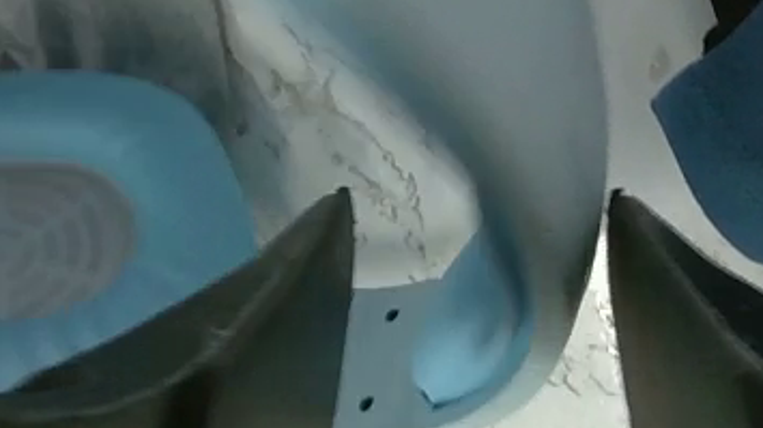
Does the end effector need a leftward or rightward shift to align with the headset? Tell me briefly.

I'd say left.

Along the gripper's axis, how far is the headset ahead of the jaws, in centimeters? Tell me briefly.

Approx. 1.5 cm.

